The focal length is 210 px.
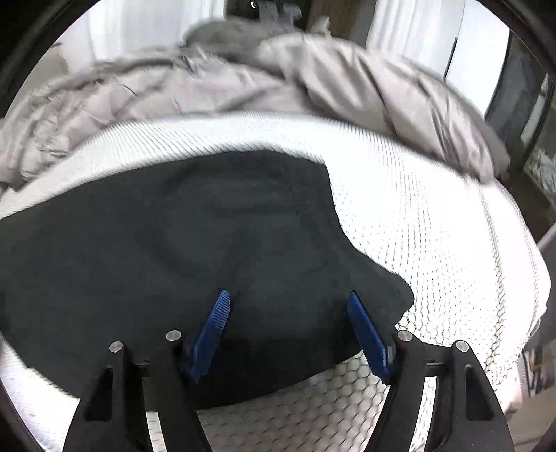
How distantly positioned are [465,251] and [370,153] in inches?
9.61

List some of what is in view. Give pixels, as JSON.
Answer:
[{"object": "pants", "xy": [195, 250]}]

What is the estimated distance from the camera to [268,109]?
1.589ft

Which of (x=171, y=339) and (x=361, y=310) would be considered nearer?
(x=171, y=339)

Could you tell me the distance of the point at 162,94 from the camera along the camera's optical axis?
44.1 cm

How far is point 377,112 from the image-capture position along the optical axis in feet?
1.35

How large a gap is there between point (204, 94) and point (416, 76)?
550 millimetres

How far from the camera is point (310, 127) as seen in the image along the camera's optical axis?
0.41 metres

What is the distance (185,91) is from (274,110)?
0.26m

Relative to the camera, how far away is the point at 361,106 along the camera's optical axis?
1.376 feet

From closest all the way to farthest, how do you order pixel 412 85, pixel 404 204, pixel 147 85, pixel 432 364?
pixel 432 364
pixel 404 204
pixel 412 85
pixel 147 85

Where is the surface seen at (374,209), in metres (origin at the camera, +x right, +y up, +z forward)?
(0.106, 0.033, 0.235)

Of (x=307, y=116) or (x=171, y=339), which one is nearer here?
(x=171, y=339)

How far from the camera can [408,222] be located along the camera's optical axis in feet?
0.75

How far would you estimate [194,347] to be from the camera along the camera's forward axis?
0.07 meters

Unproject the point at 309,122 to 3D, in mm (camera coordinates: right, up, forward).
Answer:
(57, 262, 437)

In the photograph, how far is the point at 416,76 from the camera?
0.34 m

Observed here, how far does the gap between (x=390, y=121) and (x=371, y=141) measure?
4.07 inches
